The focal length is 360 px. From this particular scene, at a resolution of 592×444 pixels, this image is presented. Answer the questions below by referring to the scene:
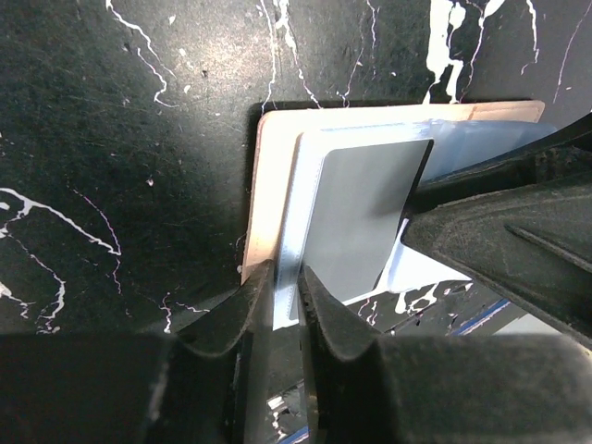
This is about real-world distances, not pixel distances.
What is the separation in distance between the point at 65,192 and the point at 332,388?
8.7cm

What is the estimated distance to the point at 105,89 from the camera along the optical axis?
3.49 inches

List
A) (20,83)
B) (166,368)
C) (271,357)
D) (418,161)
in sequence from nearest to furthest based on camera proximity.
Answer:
(166,368)
(20,83)
(418,161)
(271,357)

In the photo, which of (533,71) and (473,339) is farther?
(533,71)

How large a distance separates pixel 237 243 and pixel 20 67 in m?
0.08

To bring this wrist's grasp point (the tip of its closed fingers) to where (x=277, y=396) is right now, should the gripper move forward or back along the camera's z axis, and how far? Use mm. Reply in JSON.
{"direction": "forward", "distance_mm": 80}

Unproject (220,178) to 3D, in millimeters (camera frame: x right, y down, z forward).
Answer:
(-22, -15, 118)

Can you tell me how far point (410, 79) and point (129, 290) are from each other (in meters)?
0.13

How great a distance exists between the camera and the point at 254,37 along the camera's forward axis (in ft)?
0.33

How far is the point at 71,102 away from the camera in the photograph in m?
0.09

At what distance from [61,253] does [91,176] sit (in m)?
0.03

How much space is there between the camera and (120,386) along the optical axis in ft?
0.10

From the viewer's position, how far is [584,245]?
0.12 meters

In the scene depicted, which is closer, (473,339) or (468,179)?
(473,339)

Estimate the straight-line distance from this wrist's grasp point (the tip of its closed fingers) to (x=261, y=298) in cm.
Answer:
4.6

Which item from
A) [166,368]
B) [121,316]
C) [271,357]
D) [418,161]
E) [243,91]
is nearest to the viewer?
[166,368]

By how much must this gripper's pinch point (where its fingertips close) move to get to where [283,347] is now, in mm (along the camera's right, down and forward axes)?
(-1, 46, 43)

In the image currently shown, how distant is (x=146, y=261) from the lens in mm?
122

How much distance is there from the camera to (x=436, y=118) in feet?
0.49

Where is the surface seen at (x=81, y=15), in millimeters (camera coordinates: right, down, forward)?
(-46, -46, 79)

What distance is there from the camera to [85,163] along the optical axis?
3.76 inches

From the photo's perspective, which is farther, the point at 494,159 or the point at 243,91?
the point at 494,159

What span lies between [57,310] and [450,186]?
156 millimetres

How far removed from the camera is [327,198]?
13.6cm

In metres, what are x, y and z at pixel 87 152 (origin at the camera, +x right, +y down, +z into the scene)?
(-0.053, -0.019, 0.094)

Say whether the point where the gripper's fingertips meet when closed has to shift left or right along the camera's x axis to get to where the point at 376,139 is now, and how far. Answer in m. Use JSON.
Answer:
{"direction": "right", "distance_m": 0.033}

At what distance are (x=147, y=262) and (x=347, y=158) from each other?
3.06 inches
